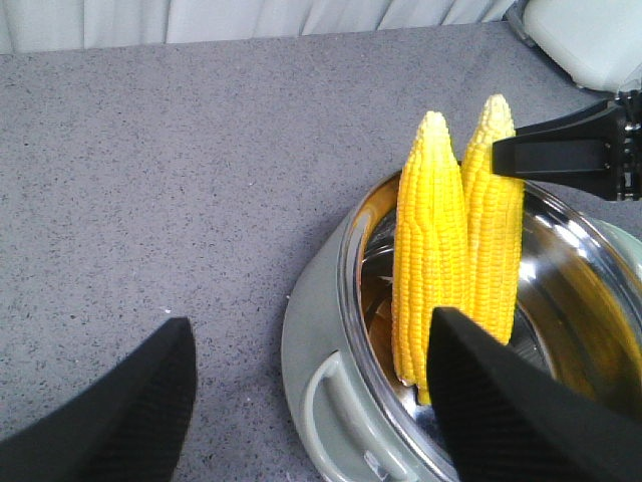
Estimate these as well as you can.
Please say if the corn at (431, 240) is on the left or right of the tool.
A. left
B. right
B
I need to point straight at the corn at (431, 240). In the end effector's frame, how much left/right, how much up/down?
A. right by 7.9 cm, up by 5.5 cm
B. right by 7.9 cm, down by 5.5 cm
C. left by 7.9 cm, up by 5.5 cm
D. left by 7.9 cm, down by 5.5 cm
B
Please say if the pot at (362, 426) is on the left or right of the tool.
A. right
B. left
A
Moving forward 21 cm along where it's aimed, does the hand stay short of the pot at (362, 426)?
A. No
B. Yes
A
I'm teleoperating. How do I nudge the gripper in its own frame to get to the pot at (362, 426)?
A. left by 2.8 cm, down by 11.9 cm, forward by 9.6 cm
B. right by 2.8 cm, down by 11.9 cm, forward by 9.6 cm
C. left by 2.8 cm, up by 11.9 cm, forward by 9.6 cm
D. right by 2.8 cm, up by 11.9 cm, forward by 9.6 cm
B
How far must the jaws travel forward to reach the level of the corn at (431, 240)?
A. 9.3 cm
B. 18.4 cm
B
